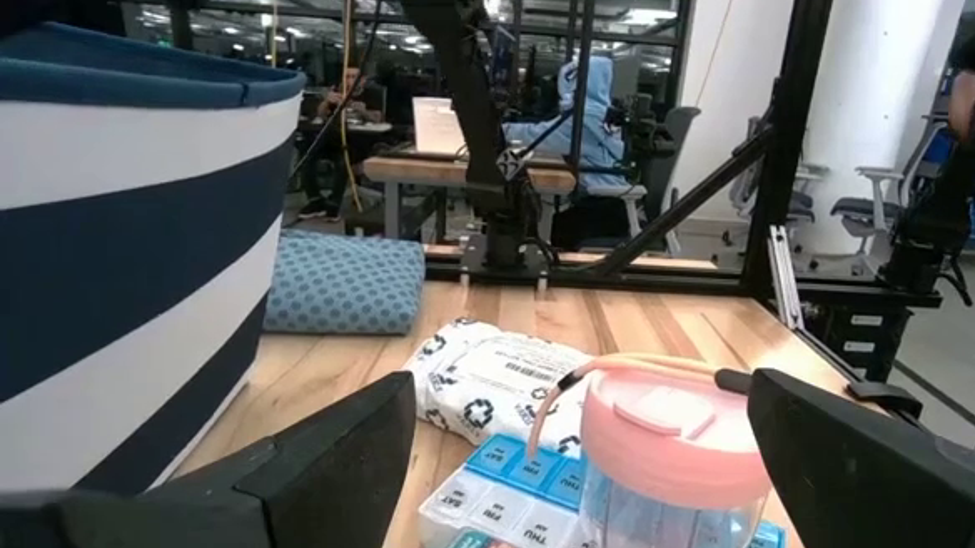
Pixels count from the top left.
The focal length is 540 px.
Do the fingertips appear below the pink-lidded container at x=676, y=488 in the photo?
No.
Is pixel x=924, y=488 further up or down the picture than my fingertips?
In the picture, pixel x=924, y=488 appears further down.
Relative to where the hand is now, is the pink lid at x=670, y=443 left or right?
Pretty sure it's right.
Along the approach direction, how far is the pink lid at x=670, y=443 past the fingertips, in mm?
79 mm along the approach axis.
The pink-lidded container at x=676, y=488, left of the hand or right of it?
Right, I think.
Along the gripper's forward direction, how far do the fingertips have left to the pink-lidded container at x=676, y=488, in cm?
It's 7.3 cm.
